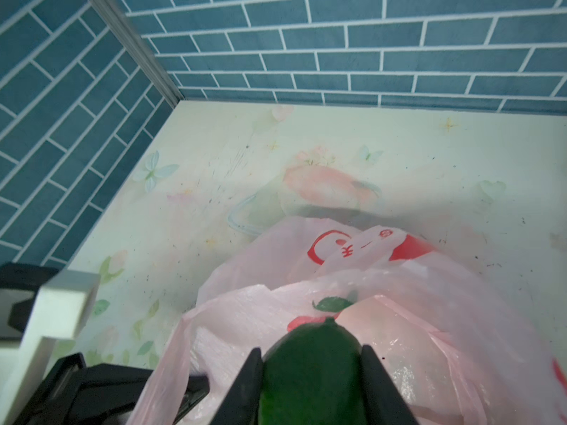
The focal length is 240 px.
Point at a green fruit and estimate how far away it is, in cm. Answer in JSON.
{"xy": [310, 393], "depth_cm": 7.2}
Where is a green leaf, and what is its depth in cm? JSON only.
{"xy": [147, 344], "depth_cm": 37.0}
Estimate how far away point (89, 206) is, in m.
0.537
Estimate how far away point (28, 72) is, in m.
0.420
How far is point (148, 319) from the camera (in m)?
0.388
